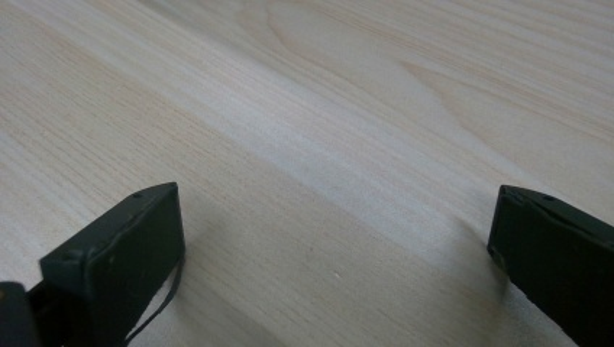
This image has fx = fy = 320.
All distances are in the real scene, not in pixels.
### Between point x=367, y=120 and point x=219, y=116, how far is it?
Somewhere around 6 cm.

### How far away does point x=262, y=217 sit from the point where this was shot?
Depth: 10 cm.

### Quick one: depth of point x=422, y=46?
Roughly 14 cm from the viewpoint.

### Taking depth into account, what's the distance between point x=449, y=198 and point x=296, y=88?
7 cm

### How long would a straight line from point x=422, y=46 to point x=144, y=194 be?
About 12 cm apart.

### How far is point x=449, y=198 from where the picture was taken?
Approximately 10 cm.

